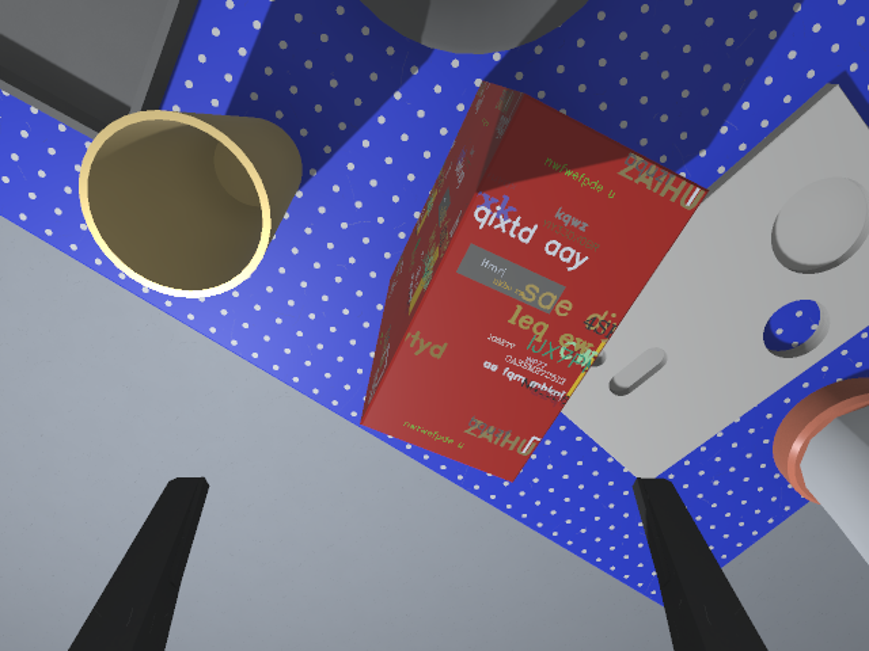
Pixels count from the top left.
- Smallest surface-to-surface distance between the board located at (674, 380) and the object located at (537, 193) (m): 0.034
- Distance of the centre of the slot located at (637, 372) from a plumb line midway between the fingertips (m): 0.152
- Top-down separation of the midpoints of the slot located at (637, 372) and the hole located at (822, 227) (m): 0.125
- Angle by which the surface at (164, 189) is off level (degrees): 84
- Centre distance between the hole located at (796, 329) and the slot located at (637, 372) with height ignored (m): 0.093
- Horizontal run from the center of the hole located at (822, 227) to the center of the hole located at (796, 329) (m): 0.061
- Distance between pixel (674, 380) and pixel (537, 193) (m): 0.231
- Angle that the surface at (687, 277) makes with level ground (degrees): 0
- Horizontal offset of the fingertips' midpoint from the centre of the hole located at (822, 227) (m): 0.213
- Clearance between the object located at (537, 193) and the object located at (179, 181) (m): 0.055
